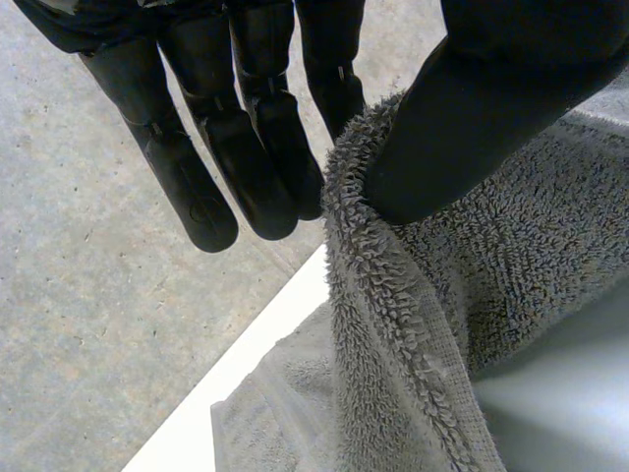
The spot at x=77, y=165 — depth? about 534 millimeters
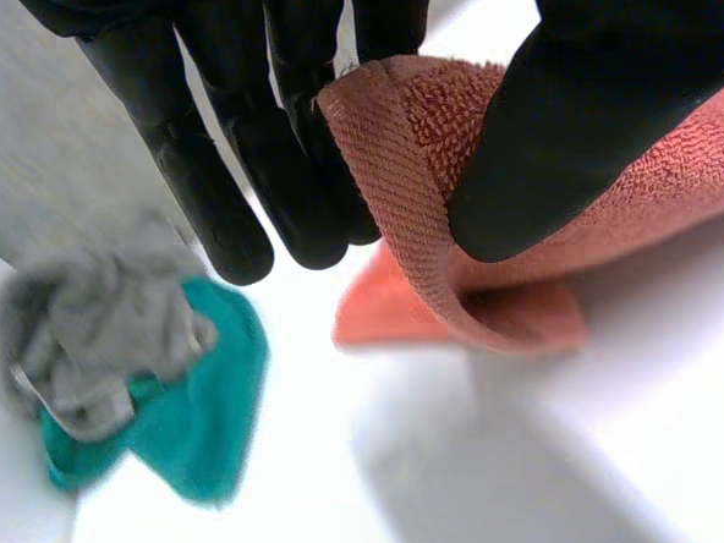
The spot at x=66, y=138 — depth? about 637 millimeters
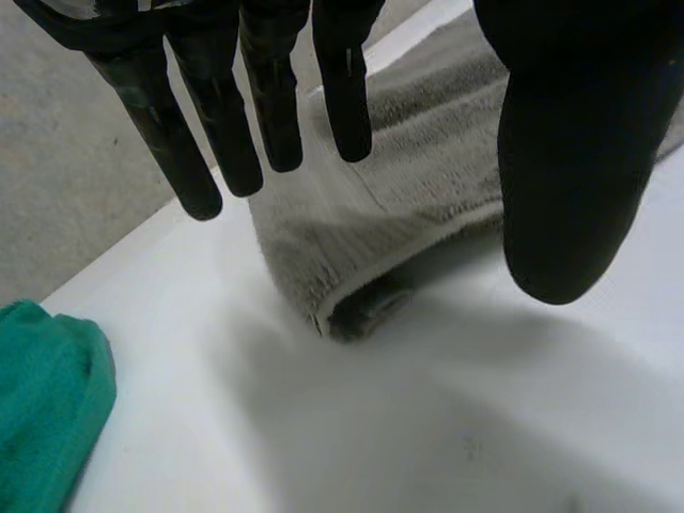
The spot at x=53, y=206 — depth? about 519 millimeters
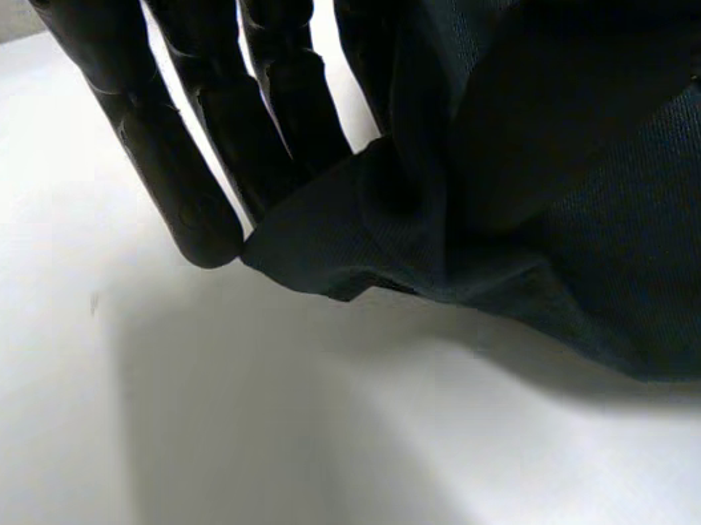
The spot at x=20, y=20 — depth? about 541 millimeters
